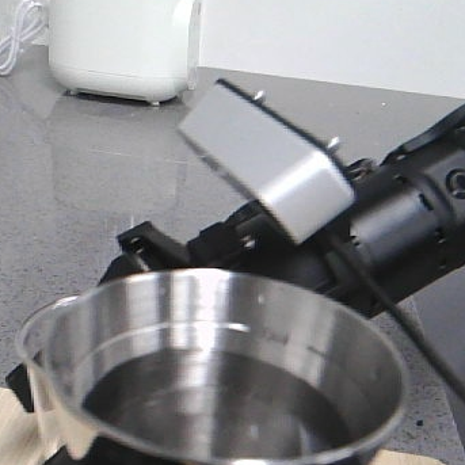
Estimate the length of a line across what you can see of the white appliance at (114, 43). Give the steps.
Physical size ≈ 20.7 cm
Edge pixels: (49, 43), (198, 43)
Size in the image = 198 − 49 = 149 px
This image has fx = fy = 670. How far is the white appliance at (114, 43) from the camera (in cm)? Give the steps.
Depth = focal length × physical size ÷ size in the image = 670 × 20.7 ÷ 149 = 93.1 cm
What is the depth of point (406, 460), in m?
0.328
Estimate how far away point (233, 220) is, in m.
0.273
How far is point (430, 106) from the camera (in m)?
1.144
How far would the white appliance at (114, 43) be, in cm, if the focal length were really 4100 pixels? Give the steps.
Depth = focal length × physical size ÷ size in the image = 4100 × 20.7 ÷ 149 = 569.6 cm
